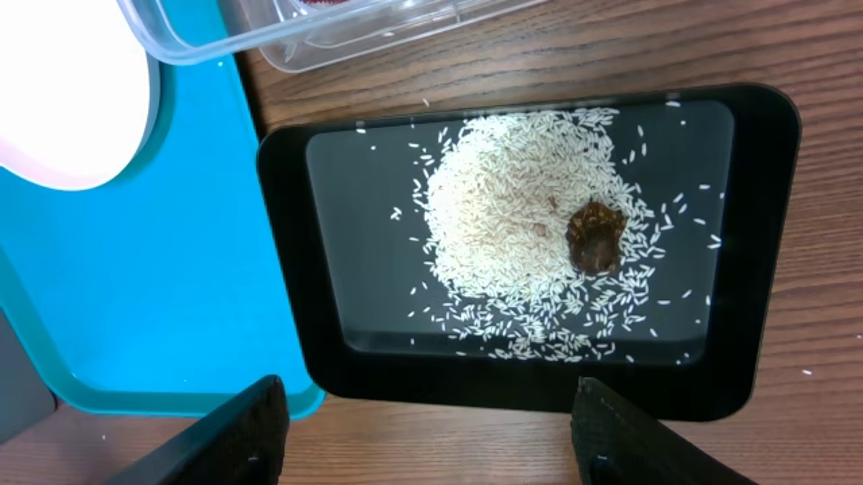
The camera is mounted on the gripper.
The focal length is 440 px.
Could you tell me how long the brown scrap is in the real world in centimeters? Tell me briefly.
Around 4.2 centimeters long.
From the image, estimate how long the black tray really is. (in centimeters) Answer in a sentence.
That's around 27.3 centimeters.
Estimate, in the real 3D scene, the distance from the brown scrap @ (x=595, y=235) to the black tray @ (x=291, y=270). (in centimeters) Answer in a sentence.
I'd say 18.8 centimeters.
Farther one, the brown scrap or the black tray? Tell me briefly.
The black tray.
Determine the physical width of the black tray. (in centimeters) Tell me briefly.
Maybe 19.3 centimeters.
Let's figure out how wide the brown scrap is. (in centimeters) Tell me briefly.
Around 2.9 centimeters, I'd say.
